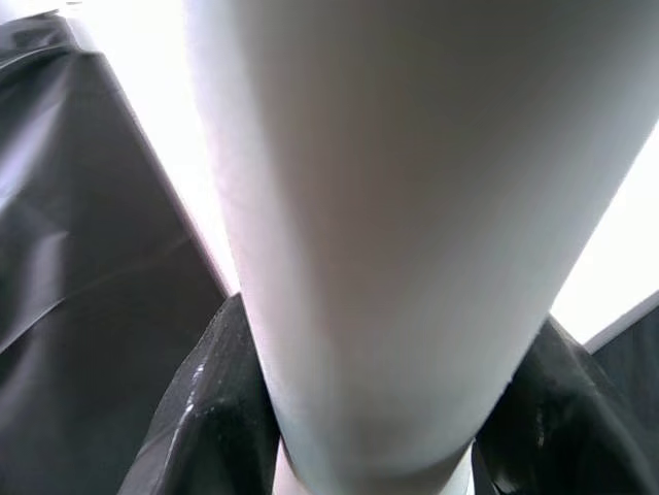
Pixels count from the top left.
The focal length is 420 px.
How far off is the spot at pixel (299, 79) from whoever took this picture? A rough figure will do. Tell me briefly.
About 4 cm.

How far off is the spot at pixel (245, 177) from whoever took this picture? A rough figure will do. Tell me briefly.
About 5 cm.

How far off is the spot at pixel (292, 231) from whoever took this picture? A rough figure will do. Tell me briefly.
About 5 cm.

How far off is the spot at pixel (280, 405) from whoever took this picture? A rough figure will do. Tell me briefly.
About 6 cm.

